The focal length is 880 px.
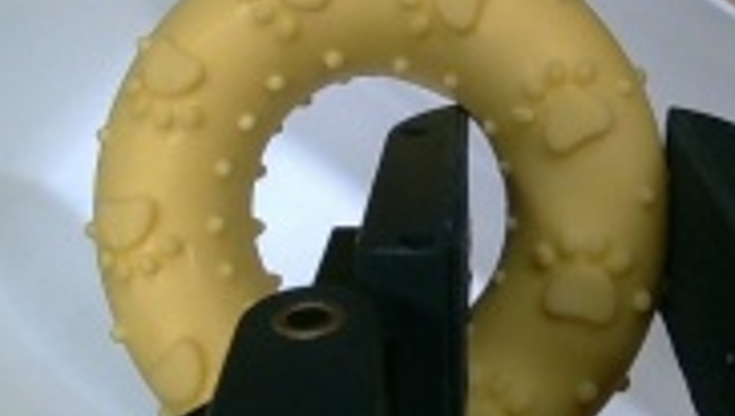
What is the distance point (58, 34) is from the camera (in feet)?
1.01

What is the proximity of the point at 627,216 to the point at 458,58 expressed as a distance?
2.5cm

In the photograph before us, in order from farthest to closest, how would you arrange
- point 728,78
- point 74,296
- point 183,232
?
point 74,296
point 728,78
point 183,232

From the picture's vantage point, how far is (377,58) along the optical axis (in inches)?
3.89

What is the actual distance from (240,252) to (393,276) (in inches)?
1.26

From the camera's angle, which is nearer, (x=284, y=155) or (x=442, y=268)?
(x=442, y=268)

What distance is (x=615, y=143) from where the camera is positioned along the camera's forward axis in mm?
91

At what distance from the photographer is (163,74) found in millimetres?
100

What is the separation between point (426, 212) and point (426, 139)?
19 millimetres

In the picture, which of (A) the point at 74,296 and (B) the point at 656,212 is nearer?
(B) the point at 656,212

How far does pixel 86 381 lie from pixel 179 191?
0.24m

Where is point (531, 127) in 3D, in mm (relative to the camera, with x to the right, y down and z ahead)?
(18, -9, 93)

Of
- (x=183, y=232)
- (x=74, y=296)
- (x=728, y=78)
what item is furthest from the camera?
(x=74, y=296)

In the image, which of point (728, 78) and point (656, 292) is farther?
point (728, 78)

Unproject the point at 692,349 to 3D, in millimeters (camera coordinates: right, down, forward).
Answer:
(33, 14, 86)

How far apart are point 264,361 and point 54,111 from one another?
283mm

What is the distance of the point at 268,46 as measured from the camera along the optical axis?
0.10 m

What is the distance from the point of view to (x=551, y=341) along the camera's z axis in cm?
9.3

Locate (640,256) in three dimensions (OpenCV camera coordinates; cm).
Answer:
(2.9, 0.5, 9.2)

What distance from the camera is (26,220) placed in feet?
1.09

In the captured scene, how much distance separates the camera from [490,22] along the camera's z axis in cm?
9.3

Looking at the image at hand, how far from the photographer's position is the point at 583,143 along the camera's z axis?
3.58 inches
